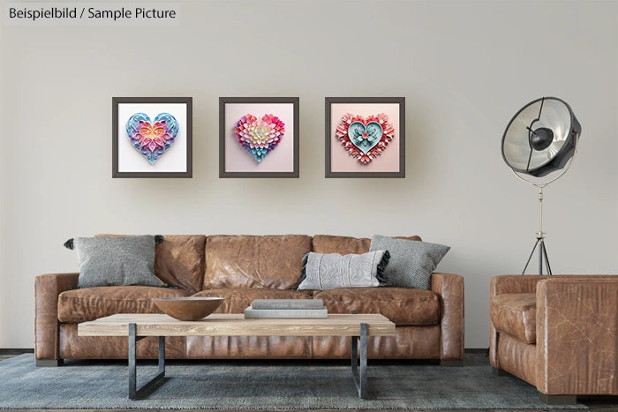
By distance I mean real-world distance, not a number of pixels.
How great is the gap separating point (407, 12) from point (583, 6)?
135 cm

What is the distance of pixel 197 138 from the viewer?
5.03m

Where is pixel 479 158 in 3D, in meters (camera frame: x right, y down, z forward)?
(1.30, -0.36, 5.00)

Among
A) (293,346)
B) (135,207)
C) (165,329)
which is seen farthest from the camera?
(135,207)

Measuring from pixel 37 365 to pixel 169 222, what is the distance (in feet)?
4.71

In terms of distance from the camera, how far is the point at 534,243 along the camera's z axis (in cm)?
495

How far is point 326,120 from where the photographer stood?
16.1 ft

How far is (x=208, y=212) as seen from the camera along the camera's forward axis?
16.3 feet

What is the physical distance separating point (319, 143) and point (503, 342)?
84.1 inches

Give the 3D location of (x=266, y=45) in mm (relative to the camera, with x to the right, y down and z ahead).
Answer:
(-328, -1232, 5043)

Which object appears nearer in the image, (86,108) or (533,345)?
(533,345)

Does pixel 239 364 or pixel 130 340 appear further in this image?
pixel 239 364

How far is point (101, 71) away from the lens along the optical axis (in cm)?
502

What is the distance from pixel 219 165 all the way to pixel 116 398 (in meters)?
2.22

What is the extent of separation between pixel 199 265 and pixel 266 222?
0.66 metres

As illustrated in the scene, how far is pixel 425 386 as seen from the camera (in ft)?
10.9

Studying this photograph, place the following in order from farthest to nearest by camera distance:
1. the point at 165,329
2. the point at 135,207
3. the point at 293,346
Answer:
the point at 135,207, the point at 293,346, the point at 165,329

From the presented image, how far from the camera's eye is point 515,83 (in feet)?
16.5

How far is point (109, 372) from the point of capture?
3699 millimetres

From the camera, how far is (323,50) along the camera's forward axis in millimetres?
5039

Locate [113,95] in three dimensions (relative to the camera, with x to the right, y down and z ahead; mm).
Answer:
(-1491, -842, 5016)

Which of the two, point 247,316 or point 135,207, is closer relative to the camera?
point 247,316

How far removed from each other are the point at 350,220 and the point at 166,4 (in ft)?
7.19
